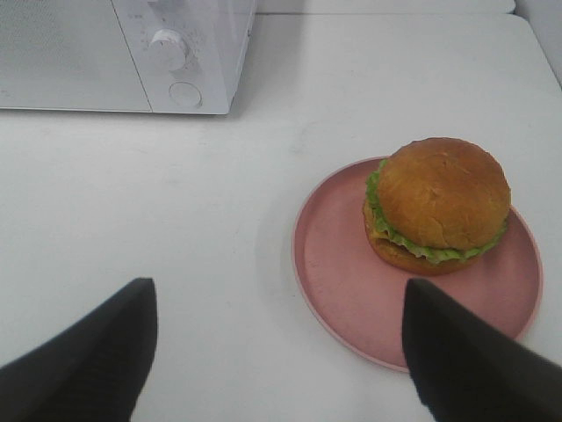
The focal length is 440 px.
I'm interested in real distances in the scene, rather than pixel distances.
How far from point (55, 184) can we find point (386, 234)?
1.170 feet

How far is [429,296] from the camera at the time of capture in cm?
10.5

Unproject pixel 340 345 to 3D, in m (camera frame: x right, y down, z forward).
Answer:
(0.048, 0.123, 0.359)

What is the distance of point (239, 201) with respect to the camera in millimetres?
456

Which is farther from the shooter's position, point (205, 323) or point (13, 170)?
point (13, 170)

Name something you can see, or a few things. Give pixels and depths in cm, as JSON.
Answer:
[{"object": "pink plate", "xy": [351, 280], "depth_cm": 39.2}, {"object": "burger", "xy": [435, 204], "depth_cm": 32.9}]

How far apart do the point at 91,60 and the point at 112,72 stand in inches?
0.92

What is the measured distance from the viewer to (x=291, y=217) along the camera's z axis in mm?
441

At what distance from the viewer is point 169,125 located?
535 millimetres

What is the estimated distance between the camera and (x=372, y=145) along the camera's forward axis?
49.8cm

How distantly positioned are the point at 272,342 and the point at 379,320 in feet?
0.30

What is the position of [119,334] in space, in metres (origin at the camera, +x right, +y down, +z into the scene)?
(-0.033, 0.028, 0.090)

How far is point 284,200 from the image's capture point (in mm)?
453

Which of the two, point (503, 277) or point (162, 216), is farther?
point (162, 216)

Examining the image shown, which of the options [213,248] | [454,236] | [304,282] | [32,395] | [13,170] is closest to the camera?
[32,395]

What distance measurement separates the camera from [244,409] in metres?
0.33

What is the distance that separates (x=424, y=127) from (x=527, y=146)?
11.0cm

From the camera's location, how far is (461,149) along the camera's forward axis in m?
0.35
